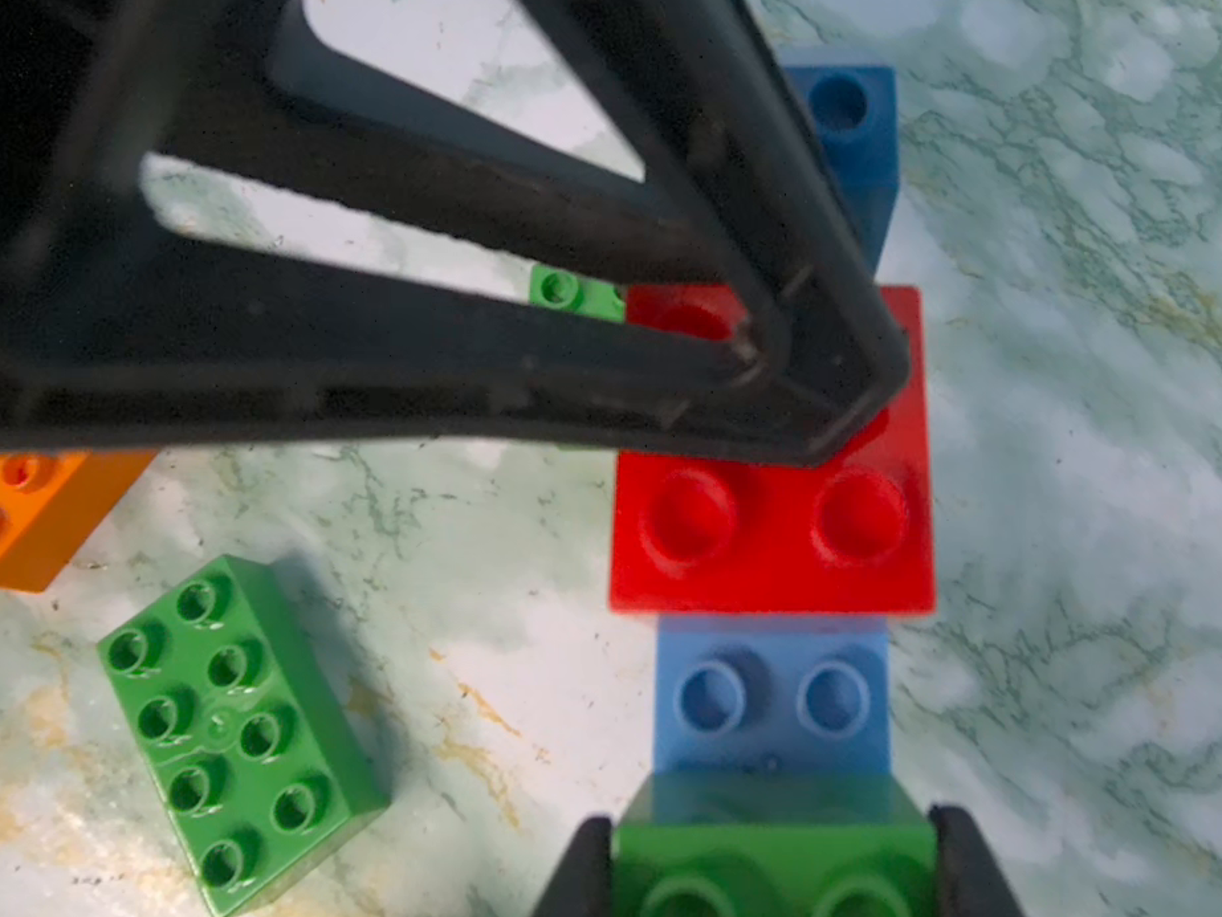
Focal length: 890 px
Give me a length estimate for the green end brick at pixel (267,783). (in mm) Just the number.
62

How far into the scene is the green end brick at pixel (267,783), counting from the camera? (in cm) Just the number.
18.2

